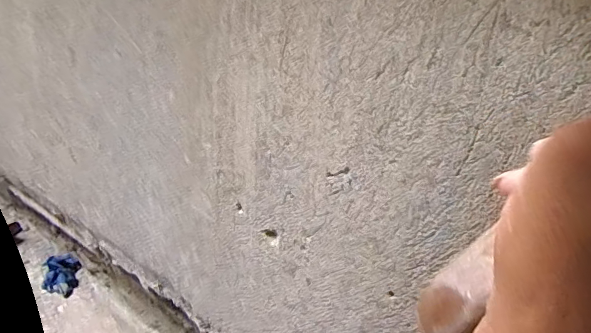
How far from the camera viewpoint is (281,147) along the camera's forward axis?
484 millimetres

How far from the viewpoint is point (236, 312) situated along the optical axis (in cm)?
64.9

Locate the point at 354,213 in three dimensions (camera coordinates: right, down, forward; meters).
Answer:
(0.061, 0.048, 0.451)

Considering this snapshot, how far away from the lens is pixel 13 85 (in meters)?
0.88

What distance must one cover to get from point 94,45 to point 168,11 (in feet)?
0.63

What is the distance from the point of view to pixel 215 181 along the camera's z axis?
57.9 cm

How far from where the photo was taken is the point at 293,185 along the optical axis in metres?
0.49

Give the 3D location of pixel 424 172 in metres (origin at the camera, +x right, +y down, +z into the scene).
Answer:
(0.115, 0.005, 0.387)

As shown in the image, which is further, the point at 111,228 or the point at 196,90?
the point at 111,228

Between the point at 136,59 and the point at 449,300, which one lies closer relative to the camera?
the point at 449,300

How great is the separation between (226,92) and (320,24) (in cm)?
15.5

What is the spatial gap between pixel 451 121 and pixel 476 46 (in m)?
0.06

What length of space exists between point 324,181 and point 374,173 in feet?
0.20

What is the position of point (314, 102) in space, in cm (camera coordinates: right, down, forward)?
(1.9, -6.4, 43.6)

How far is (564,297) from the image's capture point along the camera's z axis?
12.4cm

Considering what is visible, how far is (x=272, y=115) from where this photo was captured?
18.82 inches

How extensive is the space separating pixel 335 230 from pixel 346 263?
41mm

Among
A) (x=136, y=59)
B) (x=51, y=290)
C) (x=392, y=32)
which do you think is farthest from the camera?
(x=51, y=290)

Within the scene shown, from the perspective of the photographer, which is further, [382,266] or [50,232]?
[50,232]

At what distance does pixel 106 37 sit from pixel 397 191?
0.48 meters

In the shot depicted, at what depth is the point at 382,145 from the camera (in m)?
0.41

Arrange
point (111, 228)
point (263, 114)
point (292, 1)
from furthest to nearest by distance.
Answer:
1. point (111, 228)
2. point (263, 114)
3. point (292, 1)

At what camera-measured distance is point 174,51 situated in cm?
54.6
